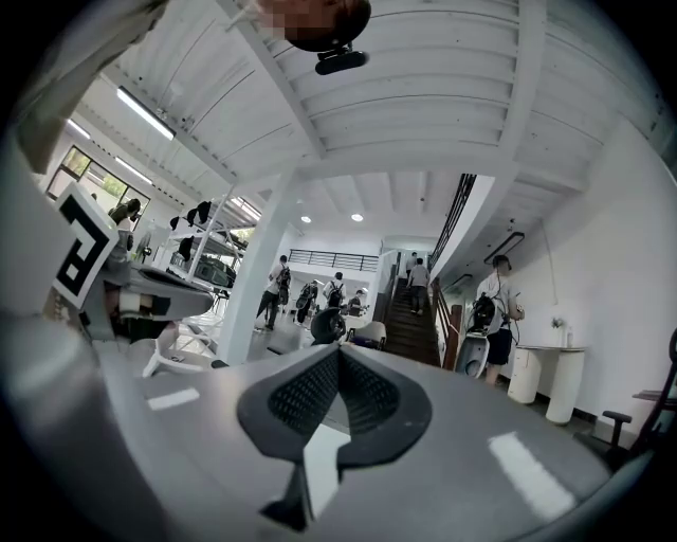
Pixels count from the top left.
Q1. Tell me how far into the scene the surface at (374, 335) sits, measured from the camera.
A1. approx. 2.03 m

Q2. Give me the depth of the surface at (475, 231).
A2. approx. 1.98 m

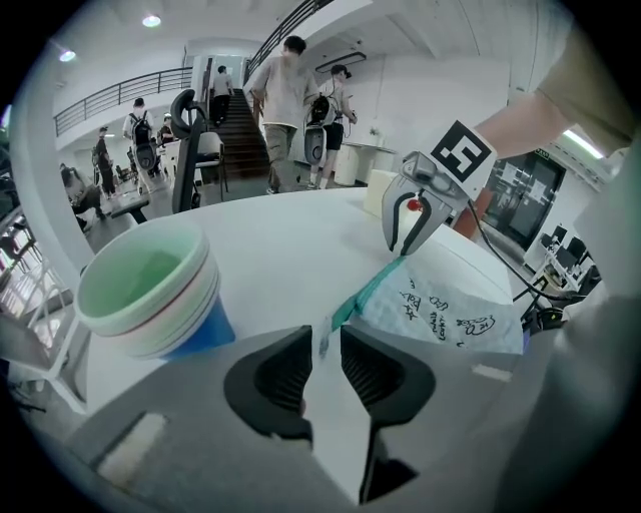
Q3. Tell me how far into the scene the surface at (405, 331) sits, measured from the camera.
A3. approx. 0.13 m

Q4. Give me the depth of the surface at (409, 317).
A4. approx. 0.15 m

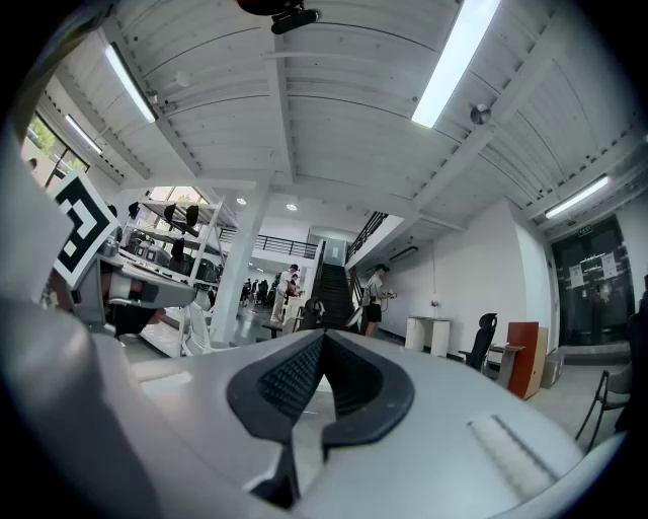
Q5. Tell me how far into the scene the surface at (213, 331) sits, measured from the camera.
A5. approx. 1.45 m

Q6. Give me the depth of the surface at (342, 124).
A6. approx. 1.34 m

